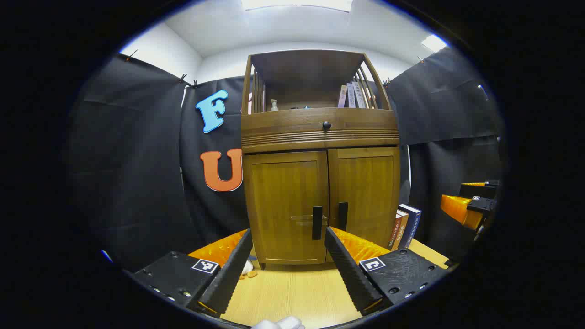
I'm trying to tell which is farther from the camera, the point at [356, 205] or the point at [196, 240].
point at [196, 240]
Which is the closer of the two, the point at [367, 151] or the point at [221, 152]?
point at [367, 151]
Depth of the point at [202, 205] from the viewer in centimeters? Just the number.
82.8
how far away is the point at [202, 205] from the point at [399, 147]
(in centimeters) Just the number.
111.8
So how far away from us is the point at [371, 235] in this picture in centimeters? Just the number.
41.4
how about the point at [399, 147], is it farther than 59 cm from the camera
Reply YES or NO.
NO
